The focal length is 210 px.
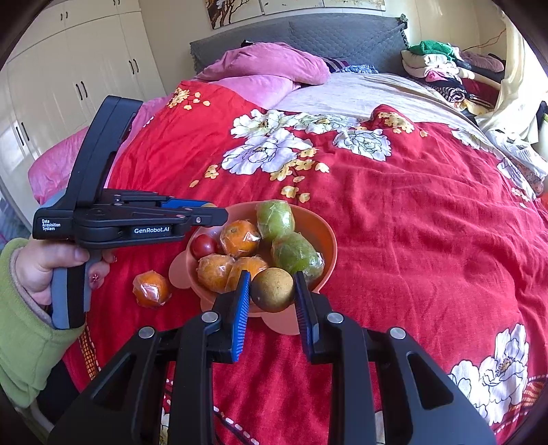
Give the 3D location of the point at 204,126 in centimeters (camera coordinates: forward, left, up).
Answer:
(41.1, 14.8, 21.8)

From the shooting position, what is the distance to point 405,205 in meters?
0.21

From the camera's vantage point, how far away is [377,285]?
153 mm

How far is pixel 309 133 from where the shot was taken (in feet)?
1.22

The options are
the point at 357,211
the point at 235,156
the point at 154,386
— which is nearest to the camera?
the point at 154,386

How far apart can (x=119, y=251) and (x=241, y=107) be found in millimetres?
423

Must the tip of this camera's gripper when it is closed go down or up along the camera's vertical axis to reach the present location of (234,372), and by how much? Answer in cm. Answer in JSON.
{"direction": "down", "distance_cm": 8.1}

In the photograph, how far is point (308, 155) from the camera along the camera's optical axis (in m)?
0.31

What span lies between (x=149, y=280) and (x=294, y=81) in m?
0.99

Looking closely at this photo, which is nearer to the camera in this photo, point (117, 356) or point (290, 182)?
point (117, 356)

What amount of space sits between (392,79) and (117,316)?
1.61m

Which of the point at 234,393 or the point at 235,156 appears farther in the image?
the point at 235,156

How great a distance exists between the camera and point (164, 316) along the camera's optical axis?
18.3 cm

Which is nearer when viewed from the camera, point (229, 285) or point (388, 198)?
point (229, 285)

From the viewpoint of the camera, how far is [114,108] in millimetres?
92

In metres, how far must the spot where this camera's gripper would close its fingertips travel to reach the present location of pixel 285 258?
0.04

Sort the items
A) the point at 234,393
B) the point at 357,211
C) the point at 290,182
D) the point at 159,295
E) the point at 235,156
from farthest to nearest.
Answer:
the point at 235,156 → the point at 290,182 → the point at 357,211 → the point at 159,295 → the point at 234,393

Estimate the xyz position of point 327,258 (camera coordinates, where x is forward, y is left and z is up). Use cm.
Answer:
(17.8, -4.9, -2.9)

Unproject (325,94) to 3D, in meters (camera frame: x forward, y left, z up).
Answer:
(0.699, -0.215, 0.523)

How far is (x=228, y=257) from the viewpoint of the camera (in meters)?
0.20

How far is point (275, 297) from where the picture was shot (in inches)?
4.09

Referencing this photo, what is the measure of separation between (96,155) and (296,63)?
941mm

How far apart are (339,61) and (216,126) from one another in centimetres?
146.5

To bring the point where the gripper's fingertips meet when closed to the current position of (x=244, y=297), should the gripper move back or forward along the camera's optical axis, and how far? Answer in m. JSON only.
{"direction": "back", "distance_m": 0.033}

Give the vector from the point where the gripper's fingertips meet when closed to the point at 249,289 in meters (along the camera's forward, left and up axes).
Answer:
(-0.017, 0.013, 0.001)

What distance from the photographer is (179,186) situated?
1.076ft

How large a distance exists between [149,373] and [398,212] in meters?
0.25
